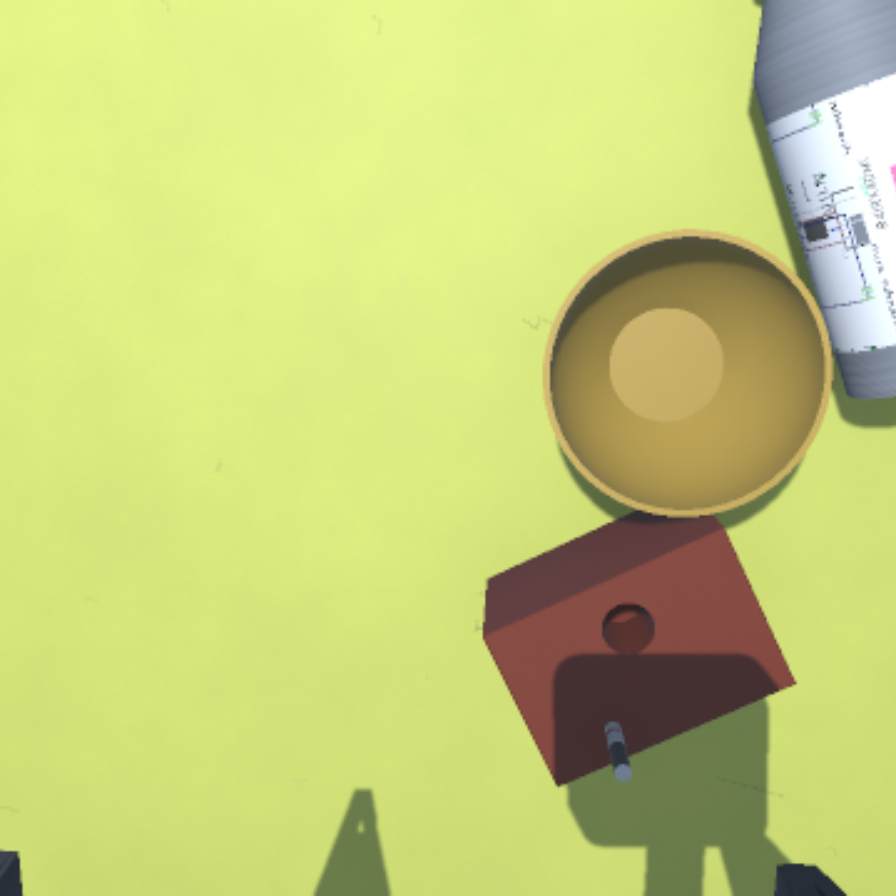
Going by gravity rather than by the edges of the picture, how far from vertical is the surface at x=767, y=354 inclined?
approx. 34 deg

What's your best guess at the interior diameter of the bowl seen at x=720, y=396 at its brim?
approx. 3 inches

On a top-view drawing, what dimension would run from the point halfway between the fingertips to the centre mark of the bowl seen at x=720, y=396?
approx. 3 inches

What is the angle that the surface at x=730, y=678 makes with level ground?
approx. 0 deg

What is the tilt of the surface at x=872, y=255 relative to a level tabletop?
approx. 35 deg

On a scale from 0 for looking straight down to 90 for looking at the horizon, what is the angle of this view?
approx. 9 deg

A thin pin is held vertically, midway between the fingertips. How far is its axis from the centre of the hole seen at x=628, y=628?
approx. 2 inches

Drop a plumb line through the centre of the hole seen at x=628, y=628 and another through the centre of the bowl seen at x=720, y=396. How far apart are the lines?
approx. 3 inches

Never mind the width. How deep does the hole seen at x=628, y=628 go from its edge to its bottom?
approx. 1 inch

